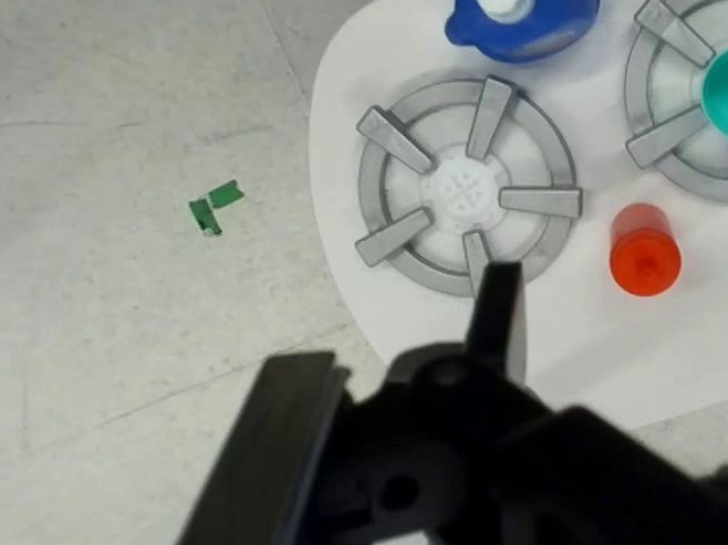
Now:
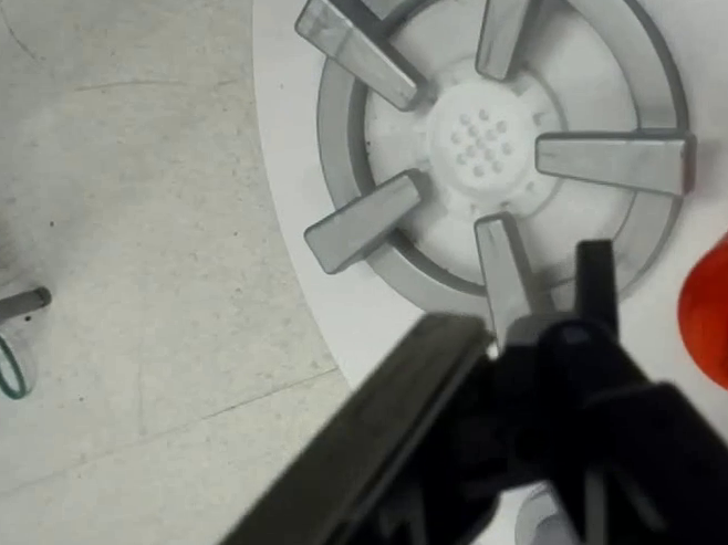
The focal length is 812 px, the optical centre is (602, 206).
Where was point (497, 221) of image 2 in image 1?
[476, 234]
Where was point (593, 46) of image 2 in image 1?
[525, 140]
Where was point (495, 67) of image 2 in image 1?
[478, 153]
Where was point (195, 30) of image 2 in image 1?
[98, 79]
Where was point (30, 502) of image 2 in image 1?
out of view
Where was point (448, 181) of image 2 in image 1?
[443, 212]
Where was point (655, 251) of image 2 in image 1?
[560, 246]
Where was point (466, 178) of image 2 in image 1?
[454, 210]
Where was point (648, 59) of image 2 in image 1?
[557, 148]
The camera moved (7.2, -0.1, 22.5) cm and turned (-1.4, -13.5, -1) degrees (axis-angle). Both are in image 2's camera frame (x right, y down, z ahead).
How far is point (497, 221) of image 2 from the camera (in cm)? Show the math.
In image 1: (476, 234)
Lens distortion: small
Without the rotation = (476, 234) rotated by (1.4, 13.5, 1) degrees = (668, 213)
Shift in x = 668 − 497 = 171 px
Pixels from centre = 668 − 602 = 66 px
Depth = (focal length × move right − pixels from centre × move ahead) / shift = (812 × 7.2 − 66 × 22.5) / 171 = (5846.4 − 1485) / 171 = 4361.4 / 171 = 25.5 cm
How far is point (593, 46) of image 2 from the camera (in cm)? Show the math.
In image 1: (525, 140)
Lens distortion: small
Without the rotation = (525, 140) rotated by (1.4, 13.5, 1) degrees = (719, 120)
Shift in x = 719 − 593 = 126 px
Pixels from centre = 719 − 602 = 117 px
Depth = (focal length × move right − pixels from centre × move ahead) / shift = (812 × 7.2 − 117 × 22.5) / 126 = (5846.4 − 2632.5) / 126 = 3213.9 / 126 = 25.5 cm
